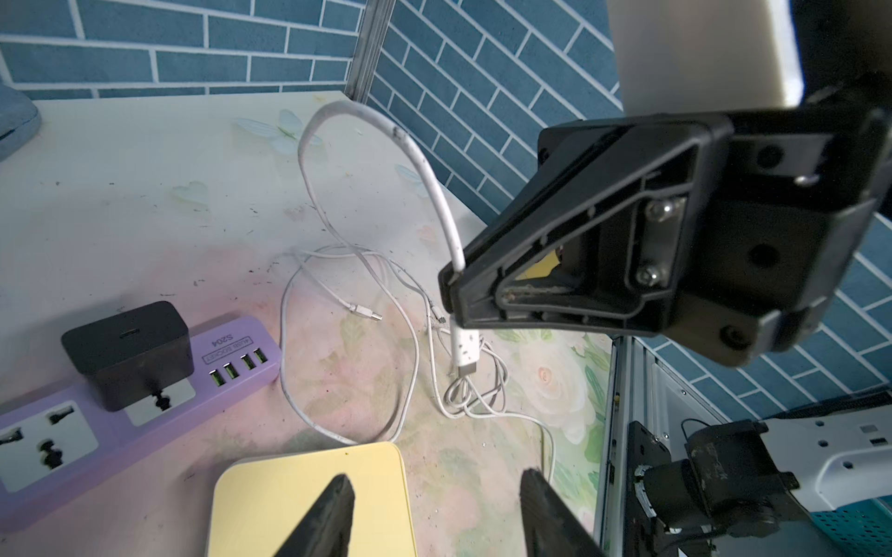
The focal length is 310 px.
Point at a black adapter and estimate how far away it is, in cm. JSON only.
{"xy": [131, 351], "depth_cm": 16.8}
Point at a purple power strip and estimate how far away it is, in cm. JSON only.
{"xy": [128, 442], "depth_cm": 18.3}
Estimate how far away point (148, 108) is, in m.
0.363
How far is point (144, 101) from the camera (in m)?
0.366
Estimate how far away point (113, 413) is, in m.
0.188
